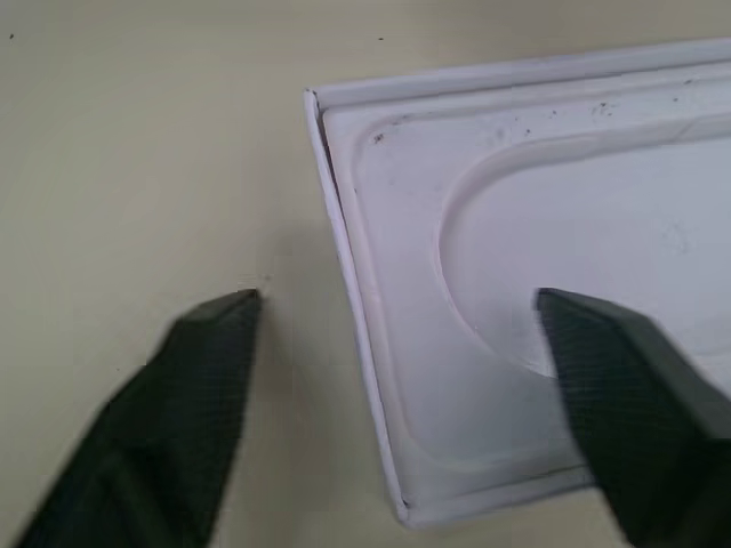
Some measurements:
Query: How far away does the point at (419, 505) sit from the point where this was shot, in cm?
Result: 8.5 centimetres.
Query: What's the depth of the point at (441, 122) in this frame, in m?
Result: 0.110 metres.
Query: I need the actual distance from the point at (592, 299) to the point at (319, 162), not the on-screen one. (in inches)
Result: 2.6 inches.
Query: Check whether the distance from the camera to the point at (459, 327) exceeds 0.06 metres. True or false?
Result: True.
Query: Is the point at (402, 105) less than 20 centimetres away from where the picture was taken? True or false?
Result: True.
